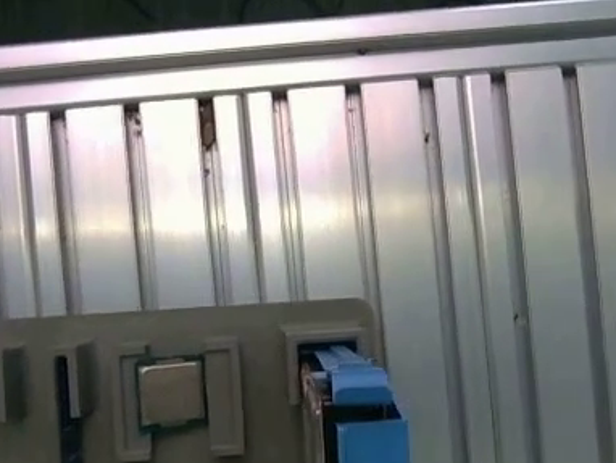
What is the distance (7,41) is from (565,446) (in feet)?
4.006

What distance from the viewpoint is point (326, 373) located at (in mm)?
208

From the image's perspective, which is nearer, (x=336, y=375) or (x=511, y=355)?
(x=336, y=375)

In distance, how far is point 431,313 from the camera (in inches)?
13.58

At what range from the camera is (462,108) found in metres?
0.359

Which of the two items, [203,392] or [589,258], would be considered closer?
[203,392]

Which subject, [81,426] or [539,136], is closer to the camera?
[81,426]

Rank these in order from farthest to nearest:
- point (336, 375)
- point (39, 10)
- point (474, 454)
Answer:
point (39, 10) > point (474, 454) > point (336, 375)

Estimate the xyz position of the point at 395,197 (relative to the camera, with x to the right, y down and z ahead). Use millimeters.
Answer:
(47, -18, 351)

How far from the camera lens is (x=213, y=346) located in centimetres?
32.0

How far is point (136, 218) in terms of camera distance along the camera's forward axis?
0.348m

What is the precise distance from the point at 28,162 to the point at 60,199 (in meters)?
0.026

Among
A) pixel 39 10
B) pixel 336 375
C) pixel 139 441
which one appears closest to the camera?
pixel 336 375

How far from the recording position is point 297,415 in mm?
327

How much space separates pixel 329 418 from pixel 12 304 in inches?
8.91

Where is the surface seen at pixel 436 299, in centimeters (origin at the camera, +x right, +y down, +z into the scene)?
(6.9, 3.7, 34.6)

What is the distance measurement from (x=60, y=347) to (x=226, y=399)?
0.281 feet

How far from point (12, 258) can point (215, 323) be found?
116 millimetres

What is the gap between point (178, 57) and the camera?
0.354 metres

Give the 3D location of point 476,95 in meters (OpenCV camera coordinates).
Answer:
(0.092, -0.073, 0.359)

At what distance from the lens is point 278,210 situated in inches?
13.68

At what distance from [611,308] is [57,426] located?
304 millimetres

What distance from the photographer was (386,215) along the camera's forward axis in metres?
0.350
